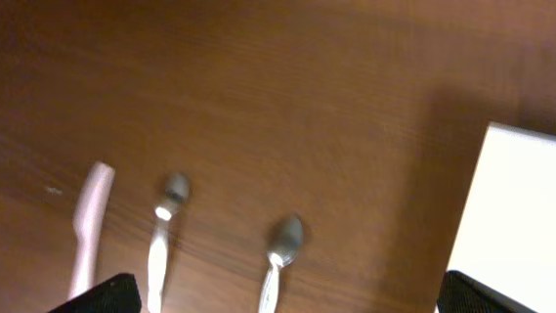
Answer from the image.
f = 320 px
Input: Give the distance from the end effector fingertips to the utensil at x=178, y=187.
(A) 12.4 cm
(B) 24.2 cm
Output: B
Input: Lateral shift needed to align the end effector with the spoon at x=282, y=252?
Output: Left by 0.7 cm
Input: How far forward, along the gripper's axis, is the spoon at x=282, y=252 from the tips of the jaws?
(A) 15.8 cm
(B) 8.5 cm
Output: A
